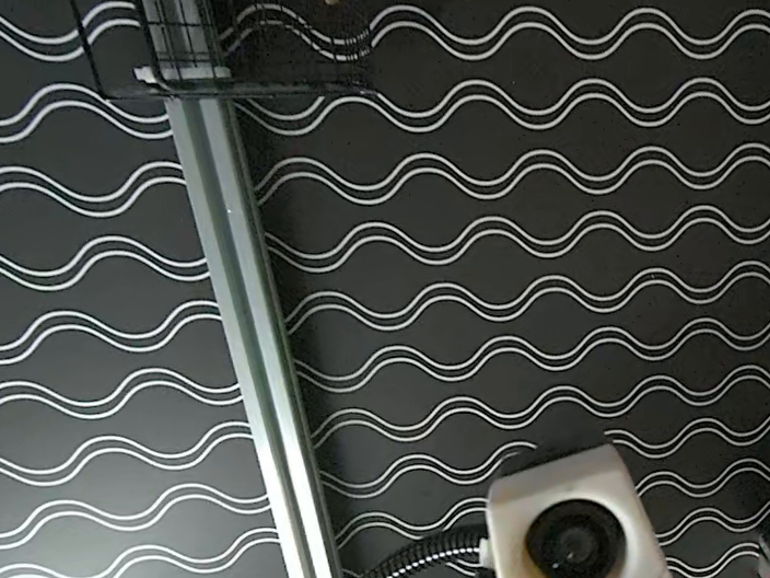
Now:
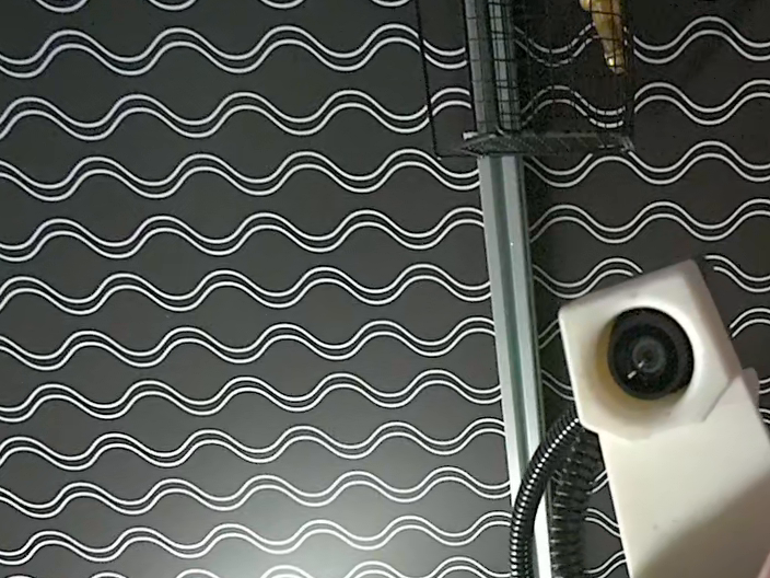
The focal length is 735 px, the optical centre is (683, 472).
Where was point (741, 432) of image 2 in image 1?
moved
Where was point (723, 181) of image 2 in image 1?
[495, 128]
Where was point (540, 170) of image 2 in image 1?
[259, 113]
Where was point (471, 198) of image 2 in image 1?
[165, 150]
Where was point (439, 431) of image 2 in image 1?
[166, 442]
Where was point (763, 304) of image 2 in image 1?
[557, 271]
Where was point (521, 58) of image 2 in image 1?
out of view
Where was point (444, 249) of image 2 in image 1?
[137, 215]
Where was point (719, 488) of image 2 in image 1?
moved
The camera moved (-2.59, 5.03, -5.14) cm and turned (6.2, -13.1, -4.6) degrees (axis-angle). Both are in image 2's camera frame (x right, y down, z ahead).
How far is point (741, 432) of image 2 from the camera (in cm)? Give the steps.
Same point in image 1: it moved, so can't triangulate
Depth: about 16.4 cm
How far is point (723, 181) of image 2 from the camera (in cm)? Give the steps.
Same point in image 1: (495, 128)
Lens distortion: small, but non-square pixels can throw off triangulation
Depth: about 59.4 cm
